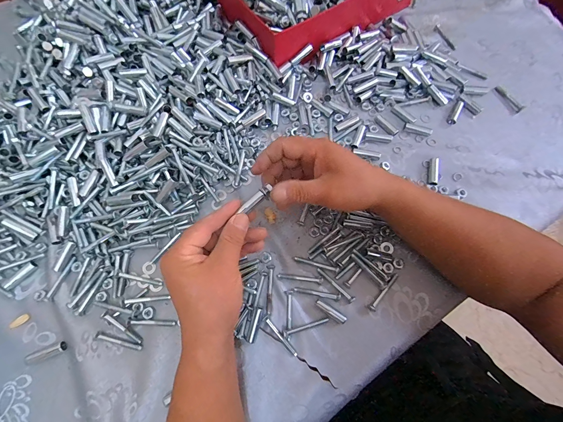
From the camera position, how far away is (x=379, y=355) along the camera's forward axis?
1.055ft

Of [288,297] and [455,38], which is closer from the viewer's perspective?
[288,297]

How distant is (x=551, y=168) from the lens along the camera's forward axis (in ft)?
1.29

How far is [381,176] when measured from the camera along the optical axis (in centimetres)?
28.7

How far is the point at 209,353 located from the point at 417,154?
1.216ft

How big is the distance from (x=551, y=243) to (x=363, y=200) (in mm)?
203

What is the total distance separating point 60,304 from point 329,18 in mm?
538

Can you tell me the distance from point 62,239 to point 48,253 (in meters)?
0.03

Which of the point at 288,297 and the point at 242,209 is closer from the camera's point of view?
the point at 242,209

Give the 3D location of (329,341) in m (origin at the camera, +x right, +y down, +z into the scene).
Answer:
(0.056, 0.152, 0.322)

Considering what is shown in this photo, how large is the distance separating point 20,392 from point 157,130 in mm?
338

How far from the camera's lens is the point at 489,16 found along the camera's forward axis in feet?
1.60

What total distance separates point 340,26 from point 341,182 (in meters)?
0.32

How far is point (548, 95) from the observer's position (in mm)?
438

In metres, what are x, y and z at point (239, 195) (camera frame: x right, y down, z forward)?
(-0.058, -0.022, 0.381)

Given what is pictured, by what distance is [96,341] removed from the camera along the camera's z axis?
0.32 m

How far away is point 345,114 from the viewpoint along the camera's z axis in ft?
1.38

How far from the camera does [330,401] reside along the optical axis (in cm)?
30.3

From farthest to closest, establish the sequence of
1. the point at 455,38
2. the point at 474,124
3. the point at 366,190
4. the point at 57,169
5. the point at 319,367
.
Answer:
the point at 455,38, the point at 474,124, the point at 57,169, the point at 319,367, the point at 366,190

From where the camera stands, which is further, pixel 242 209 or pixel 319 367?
pixel 319 367

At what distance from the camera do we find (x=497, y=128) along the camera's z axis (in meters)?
0.42

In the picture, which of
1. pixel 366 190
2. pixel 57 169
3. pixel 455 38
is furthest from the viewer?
pixel 455 38

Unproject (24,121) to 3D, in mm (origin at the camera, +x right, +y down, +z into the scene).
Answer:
(-356, -124, 382)
